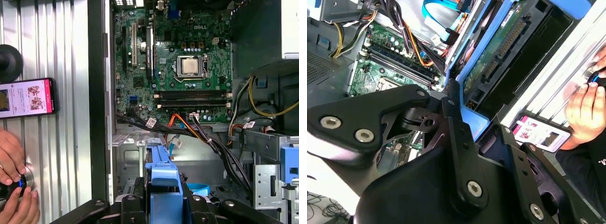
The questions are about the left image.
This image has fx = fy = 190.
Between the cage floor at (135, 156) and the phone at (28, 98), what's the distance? About 265mm.
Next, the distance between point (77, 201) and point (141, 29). Roughly 402mm.
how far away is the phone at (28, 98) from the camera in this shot It's 399mm away.
